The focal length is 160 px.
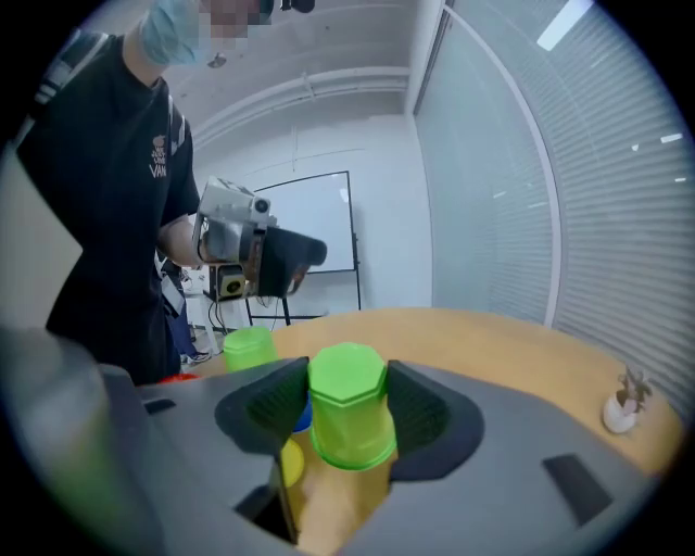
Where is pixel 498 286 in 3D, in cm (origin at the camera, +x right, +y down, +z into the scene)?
(65.4, 3.8, 57.1)

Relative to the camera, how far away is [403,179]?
1.401 metres

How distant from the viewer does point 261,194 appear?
1.413 metres

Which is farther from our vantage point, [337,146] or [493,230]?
[337,146]

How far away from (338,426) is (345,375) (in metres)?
0.032

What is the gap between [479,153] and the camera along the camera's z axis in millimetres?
546

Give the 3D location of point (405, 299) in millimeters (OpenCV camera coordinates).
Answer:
(534, 206, 1510)

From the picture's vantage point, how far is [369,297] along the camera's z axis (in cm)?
159.1

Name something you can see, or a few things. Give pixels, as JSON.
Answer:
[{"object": "yellow cup", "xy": [288, 462]}]

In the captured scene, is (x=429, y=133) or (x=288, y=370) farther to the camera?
(x=429, y=133)

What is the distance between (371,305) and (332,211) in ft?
3.155

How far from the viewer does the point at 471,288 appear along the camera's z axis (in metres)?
0.786

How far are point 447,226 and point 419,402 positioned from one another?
121.7 cm

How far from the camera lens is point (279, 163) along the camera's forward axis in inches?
63.30

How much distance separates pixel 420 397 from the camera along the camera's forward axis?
6.1cm

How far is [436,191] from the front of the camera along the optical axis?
111.0 centimetres

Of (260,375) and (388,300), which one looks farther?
(388,300)

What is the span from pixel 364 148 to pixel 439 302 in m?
1.679
